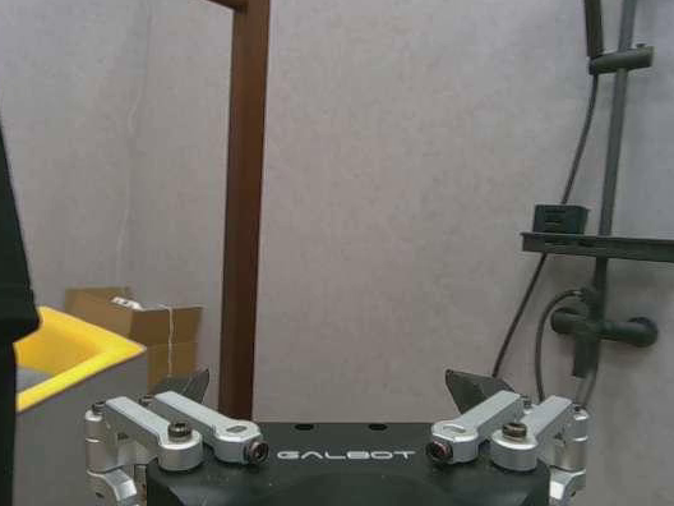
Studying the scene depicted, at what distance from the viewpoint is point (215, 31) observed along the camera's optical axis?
198.9 cm

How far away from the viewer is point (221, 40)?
75.08 inches

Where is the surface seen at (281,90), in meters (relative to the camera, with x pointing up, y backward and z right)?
(0.549, -1.691, -0.188)

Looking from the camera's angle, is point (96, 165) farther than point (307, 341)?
Yes

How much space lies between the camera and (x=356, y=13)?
1.493m

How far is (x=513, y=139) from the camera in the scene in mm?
1196

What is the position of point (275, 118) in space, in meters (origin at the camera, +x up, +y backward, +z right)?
(0.459, -1.706, -0.212)

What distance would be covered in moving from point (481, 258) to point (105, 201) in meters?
1.767

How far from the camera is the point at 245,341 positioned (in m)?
0.697

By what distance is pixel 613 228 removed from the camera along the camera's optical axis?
106.8cm

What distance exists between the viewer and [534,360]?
3.800ft

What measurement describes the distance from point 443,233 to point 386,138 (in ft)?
1.059

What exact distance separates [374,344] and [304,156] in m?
0.637

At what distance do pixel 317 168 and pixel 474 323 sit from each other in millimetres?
682

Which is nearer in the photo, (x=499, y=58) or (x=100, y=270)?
(x=499, y=58)

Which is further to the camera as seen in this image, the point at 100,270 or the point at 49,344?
the point at 100,270

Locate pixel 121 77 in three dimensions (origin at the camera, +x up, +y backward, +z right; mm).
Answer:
(808, -2250, -988)

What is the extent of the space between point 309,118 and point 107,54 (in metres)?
1.197

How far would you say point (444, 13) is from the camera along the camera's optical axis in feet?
4.297

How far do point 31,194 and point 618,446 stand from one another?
2.197m

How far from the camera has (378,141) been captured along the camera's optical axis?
4.719ft

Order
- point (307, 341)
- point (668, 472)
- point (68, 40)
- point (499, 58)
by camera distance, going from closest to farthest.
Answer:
point (668, 472)
point (499, 58)
point (307, 341)
point (68, 40)

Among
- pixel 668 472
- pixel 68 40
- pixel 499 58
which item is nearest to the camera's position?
pixel 668 472
